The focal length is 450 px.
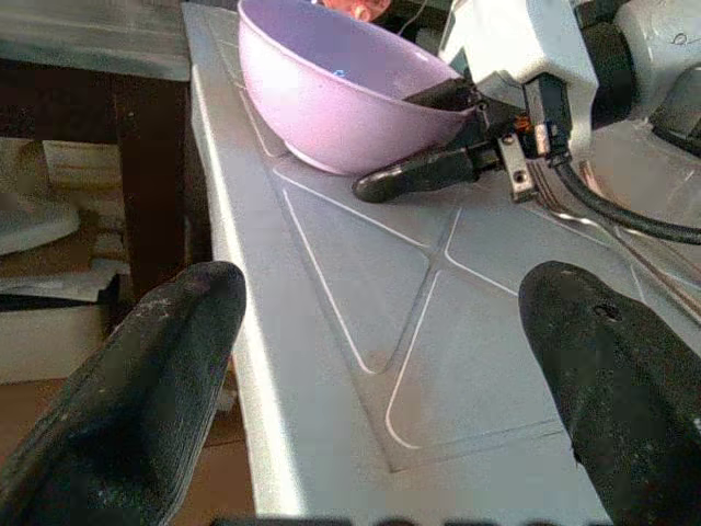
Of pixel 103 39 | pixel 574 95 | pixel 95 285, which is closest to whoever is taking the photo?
pixel 574 95

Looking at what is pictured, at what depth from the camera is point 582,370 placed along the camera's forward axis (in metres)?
0.076

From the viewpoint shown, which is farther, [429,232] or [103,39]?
[103,39]

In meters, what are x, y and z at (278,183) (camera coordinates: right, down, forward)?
(-0.041, -0.042, 0.235)

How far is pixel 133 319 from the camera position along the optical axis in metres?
0.070

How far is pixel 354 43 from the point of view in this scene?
293 millimetres

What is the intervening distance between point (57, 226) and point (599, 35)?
86.9 centimetres

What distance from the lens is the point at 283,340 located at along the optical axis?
0.492 ft

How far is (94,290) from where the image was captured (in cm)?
72.7

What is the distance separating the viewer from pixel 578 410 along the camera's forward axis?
3.03 inches

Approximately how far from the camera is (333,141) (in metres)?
0.219

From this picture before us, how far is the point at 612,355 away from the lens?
6.9cm

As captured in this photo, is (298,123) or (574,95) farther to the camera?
(298,123)

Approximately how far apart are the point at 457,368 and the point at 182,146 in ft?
1.169

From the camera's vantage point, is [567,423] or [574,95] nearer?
[567,423]

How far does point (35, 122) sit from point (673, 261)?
499 mm

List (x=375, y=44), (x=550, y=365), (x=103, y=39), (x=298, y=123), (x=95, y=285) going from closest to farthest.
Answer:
(x=550, y=365) < (x=298, y=123) < (x=375, y=44) < (x=103, y=39) < (x=95, y=285)

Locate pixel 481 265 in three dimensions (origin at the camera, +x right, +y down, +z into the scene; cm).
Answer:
(6.3, 0.2, 22.2)

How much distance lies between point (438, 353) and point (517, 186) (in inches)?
3.43

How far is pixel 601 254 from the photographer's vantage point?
0.267 metres

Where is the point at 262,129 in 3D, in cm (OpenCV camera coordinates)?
(-6.1, -8.6, 28.7)

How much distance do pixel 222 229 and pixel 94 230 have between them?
748 millimetres

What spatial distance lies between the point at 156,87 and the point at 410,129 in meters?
0.271
